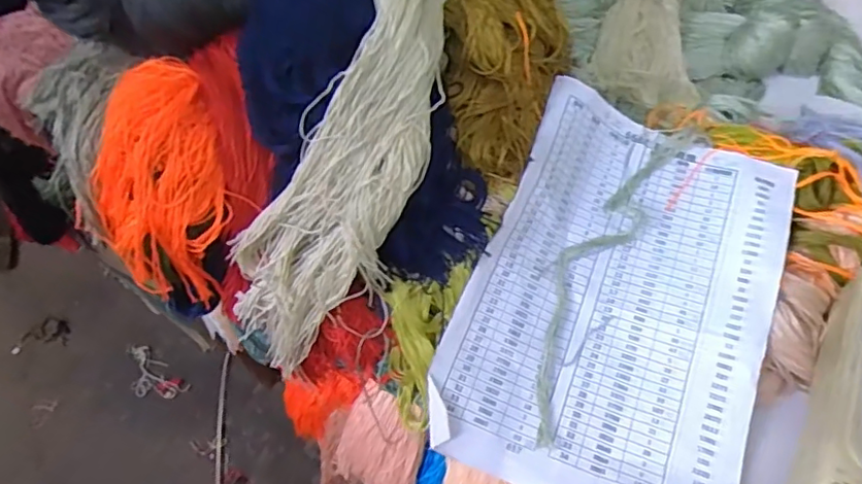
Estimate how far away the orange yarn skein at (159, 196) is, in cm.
42.6
